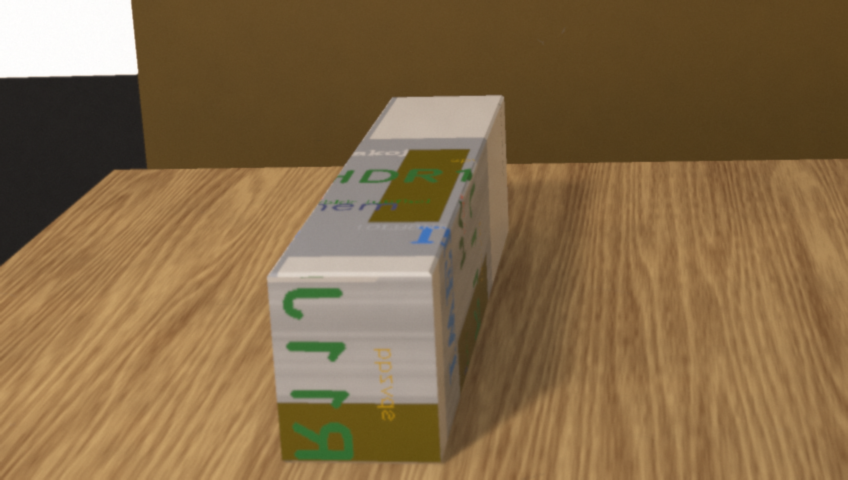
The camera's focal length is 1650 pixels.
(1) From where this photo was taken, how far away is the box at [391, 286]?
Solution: That's 37.0 cm.
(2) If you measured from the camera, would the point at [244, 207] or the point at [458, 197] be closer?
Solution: I'd say the point at [458, 197].
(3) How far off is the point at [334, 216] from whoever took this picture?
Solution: Roughly 41.5 cm.
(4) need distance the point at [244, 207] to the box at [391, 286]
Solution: The distance is about 23.9 cm.
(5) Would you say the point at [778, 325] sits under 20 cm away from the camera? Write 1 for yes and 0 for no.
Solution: 0
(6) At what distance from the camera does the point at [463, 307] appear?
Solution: 42.7 cm.
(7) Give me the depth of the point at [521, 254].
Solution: Looks like 53.1 cm.
